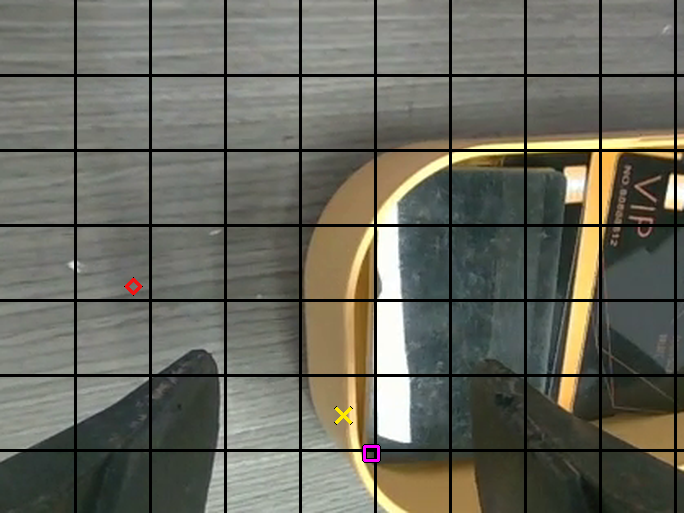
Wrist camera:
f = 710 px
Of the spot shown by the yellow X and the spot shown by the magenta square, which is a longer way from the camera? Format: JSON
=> {"value": "spot shown by the magenta square"}
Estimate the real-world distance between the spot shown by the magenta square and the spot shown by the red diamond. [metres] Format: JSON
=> {"value_m": 0.080}
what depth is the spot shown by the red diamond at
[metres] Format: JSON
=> {"value_m": 0.186}
